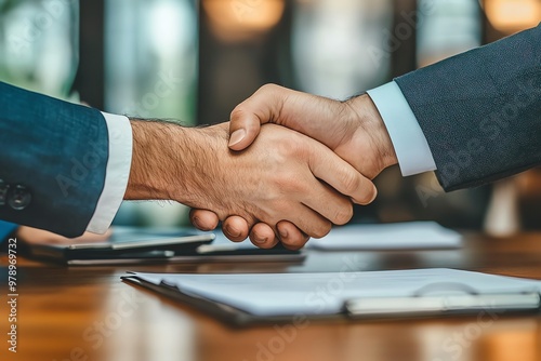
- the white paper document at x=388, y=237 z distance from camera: 152 cm
